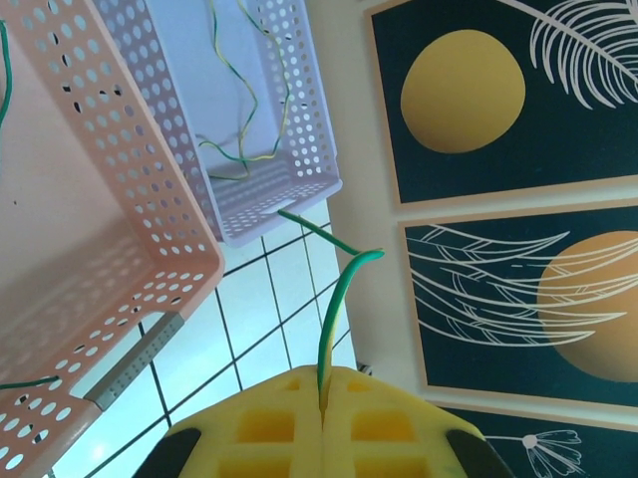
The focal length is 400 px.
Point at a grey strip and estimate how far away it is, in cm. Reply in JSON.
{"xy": [141, 361], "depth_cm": 26.2}
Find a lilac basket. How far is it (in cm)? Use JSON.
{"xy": [260, 198], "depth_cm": 50.3}
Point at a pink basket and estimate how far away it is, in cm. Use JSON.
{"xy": [150, 179], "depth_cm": 31.4}
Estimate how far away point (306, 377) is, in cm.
8.4
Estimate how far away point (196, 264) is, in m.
0.34
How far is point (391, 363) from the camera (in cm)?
77.2
